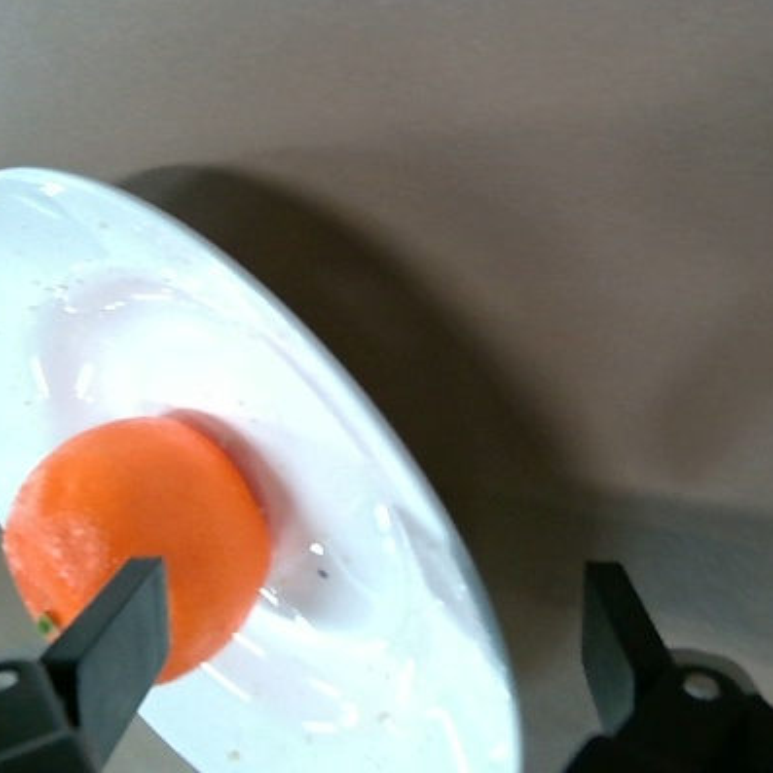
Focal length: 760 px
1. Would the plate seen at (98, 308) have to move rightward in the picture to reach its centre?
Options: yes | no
yes
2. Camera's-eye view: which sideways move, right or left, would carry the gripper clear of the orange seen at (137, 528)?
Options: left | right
right
